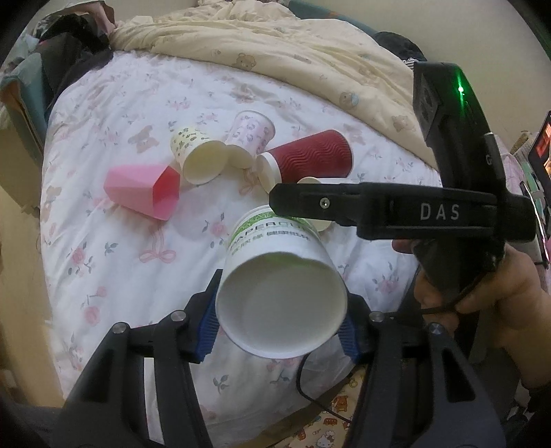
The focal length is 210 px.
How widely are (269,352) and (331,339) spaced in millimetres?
163

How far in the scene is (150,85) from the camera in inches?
14.17

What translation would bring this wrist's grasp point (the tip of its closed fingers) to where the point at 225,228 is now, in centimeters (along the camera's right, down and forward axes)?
(-6.5, -2.6, 13.4)

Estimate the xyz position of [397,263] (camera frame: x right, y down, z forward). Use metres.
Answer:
(0.183, 0.063, 0.279)

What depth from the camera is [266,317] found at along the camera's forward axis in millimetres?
82

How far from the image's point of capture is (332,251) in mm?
274

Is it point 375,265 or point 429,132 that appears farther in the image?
point 375,265

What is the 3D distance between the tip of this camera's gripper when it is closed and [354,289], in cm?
16.5

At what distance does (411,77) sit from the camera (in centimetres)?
51.6

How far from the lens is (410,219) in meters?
0.067

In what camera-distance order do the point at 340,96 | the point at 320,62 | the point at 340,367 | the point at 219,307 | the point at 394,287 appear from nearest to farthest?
the point at 219,307 → the point at 340,367 → the point at 394,287 → the point at 340,96 → the point at 320,62

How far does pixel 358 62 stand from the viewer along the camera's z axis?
0.531 m

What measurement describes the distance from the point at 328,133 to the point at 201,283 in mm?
269

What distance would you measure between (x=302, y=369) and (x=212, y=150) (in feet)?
0.937

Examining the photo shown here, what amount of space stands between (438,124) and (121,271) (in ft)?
1.049

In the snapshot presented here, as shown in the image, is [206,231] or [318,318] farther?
[206,231]

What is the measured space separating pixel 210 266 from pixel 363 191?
208mm

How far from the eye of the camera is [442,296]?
10.4cm

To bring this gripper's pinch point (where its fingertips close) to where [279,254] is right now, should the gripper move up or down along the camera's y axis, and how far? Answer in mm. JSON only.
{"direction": "up", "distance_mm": 22}

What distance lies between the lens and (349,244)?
0.283 metres

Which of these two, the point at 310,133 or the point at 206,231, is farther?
the point at 310,133

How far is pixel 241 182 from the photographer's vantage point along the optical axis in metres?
0.304

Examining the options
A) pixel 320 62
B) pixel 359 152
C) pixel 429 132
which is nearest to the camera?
pixel 429 132

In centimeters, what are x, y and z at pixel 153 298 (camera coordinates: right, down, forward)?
(-13.5, 8.4, 19.2)

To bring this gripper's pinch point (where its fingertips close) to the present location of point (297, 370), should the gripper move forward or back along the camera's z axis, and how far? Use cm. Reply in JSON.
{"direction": "forward", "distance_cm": 5.4}

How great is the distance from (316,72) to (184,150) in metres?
0.397

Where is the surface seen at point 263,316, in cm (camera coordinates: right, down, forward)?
(-0.5, 4.0, 8.2)
